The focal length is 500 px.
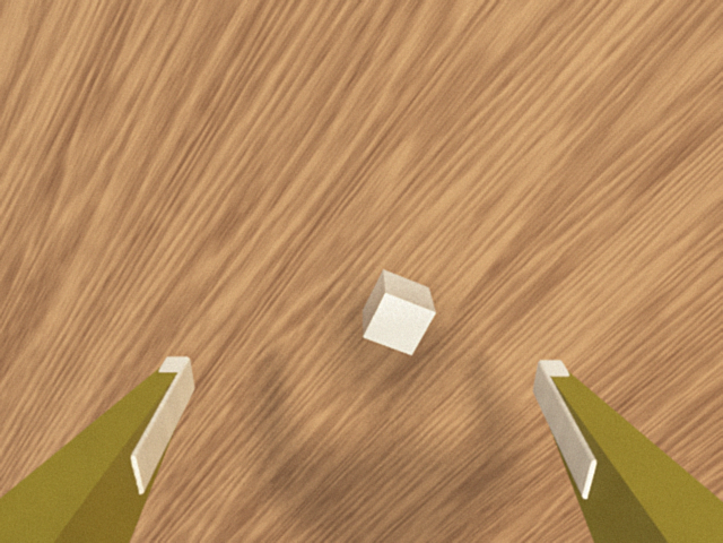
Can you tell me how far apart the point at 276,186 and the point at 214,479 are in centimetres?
19.9

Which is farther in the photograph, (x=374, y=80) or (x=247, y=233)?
(x=247, y=233)

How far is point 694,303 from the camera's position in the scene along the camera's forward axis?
0.27m

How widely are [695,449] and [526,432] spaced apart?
0.354 feet

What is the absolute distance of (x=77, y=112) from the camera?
0.738 feet

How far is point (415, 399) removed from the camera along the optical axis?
0.965 ft

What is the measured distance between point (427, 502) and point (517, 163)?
22.7 cm

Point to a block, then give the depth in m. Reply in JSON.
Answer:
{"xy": [398, 312], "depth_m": 0.239}

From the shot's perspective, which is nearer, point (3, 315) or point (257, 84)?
point (257, 84)

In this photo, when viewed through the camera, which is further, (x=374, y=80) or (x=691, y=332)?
(x=691, y=332)

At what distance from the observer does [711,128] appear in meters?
0.23

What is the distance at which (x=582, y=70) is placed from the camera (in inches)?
8.59

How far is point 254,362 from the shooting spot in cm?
28.3

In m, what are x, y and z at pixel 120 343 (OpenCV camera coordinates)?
(-0.134, 0.040, 0.277)

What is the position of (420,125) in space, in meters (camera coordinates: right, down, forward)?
(0.027, -0.067, 0.228)

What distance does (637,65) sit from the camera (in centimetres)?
21.7

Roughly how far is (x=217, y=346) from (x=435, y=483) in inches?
6.53

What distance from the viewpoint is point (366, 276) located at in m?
0.26
